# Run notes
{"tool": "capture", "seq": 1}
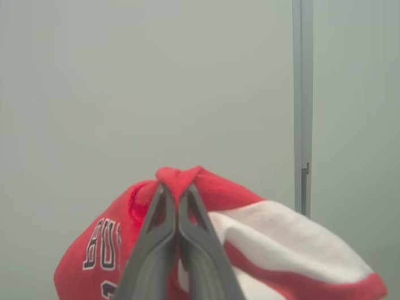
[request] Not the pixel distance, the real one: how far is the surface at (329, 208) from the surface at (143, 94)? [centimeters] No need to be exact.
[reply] roughly 68 centimeters
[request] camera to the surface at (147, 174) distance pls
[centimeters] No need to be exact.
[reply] roughly 58 centimeters
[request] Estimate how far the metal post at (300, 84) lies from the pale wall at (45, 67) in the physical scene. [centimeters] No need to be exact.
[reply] roughly 59 centimeters
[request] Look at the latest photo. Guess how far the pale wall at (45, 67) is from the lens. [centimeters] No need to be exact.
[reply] roughly 45 centimeters
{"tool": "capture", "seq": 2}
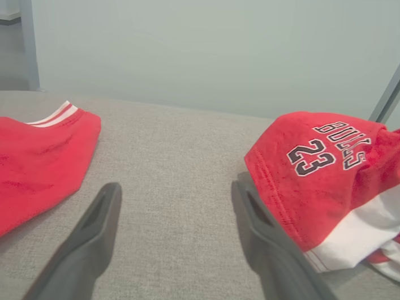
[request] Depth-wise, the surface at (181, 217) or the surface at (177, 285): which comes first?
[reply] the surface at (177, 285)
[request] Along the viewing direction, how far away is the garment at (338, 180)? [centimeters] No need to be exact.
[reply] roughly 22 centimeters
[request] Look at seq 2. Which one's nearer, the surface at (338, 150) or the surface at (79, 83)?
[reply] the surface at (338, 150)
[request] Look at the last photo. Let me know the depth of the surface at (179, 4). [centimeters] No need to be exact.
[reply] roughly 62 centimeters
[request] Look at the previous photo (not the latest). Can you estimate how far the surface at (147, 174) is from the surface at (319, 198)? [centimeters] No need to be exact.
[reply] roughly 55 centimeters
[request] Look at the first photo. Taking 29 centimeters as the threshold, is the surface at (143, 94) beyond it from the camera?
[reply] yes
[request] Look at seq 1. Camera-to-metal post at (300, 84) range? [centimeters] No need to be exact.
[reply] roughly 74 centimeters
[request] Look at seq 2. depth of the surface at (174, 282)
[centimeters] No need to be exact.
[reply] roughly 20 centimeters
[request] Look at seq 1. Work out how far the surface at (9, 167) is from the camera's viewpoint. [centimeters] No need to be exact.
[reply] roughly 45 centimeters
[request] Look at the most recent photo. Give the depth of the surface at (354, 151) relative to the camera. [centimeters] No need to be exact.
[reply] roughly 23 centimeters
